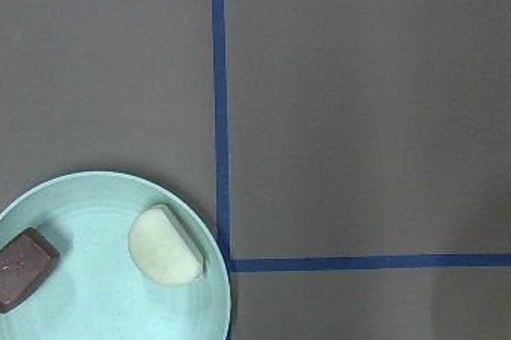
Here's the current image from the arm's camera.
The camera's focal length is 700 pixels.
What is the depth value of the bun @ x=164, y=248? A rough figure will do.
About 51 centimeters

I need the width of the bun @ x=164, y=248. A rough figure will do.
About 5 centimeters

